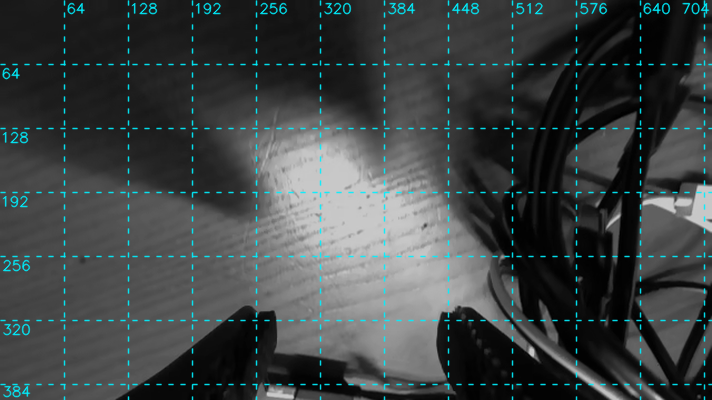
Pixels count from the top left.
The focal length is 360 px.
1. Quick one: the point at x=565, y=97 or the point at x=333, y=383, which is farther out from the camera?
point at x=333, y=383
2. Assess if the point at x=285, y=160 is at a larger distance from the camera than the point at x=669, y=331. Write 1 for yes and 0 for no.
0
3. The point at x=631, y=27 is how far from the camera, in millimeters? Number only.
98
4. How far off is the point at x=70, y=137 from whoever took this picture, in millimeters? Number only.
90
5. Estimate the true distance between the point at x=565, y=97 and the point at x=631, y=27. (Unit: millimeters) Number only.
27
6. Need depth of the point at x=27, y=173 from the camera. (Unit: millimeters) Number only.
93
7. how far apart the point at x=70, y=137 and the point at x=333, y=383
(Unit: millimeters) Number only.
144
